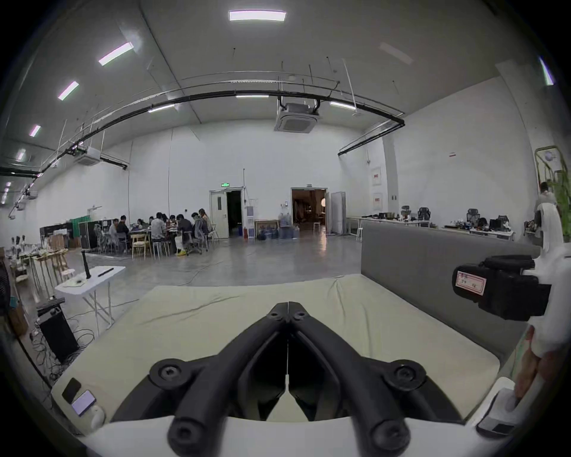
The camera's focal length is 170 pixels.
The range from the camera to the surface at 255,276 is 2860 millimeters.
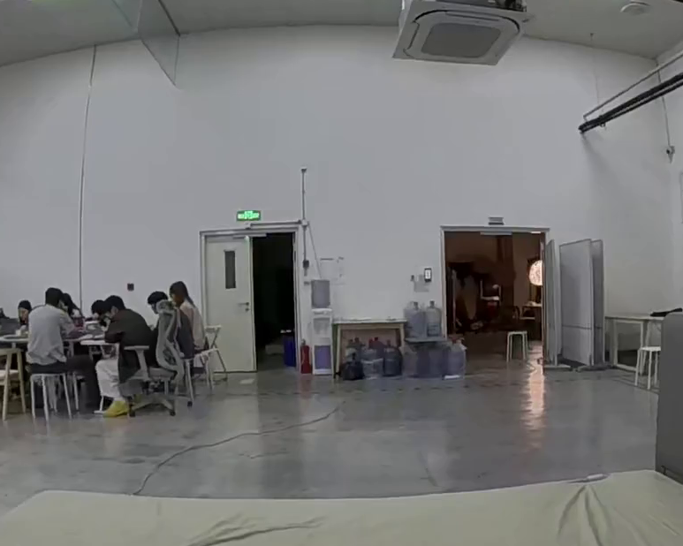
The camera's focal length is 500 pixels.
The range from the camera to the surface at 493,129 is 7376 millimeters.
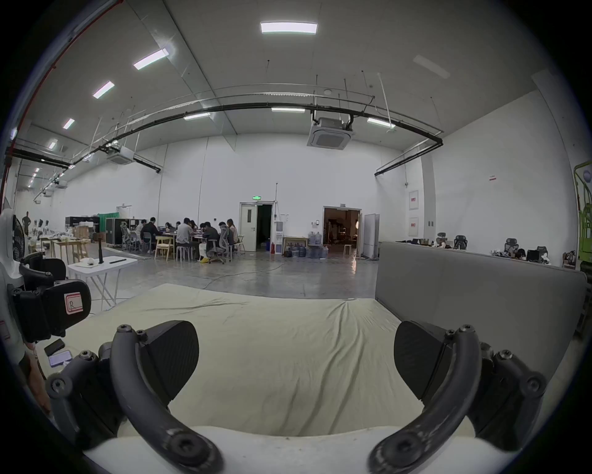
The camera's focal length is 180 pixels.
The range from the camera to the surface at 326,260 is 6262 millimeters.
